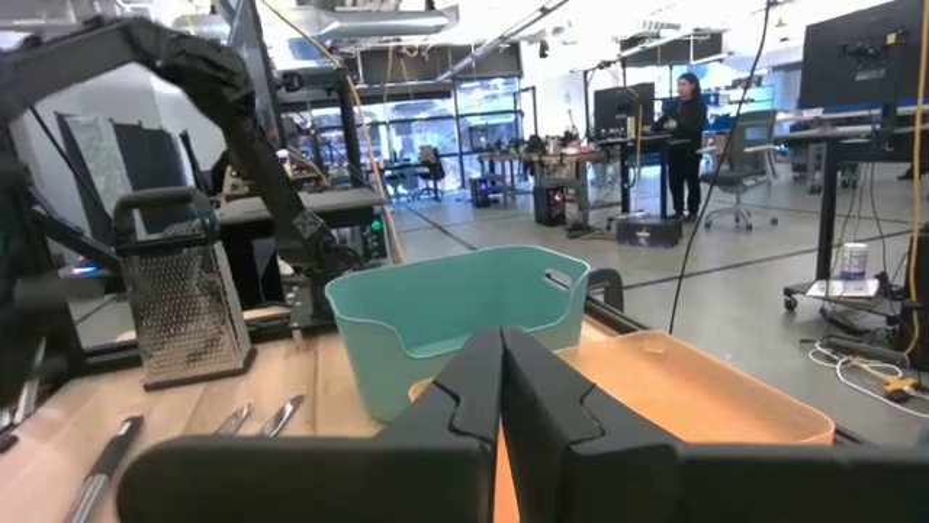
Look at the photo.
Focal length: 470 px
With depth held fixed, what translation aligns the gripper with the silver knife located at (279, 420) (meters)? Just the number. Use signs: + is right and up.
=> -0.198, -0.265
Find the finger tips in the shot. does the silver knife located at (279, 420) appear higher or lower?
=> lower
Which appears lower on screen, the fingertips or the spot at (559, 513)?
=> the spot at (559, 513)
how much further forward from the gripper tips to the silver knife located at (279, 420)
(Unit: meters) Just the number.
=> 0.300
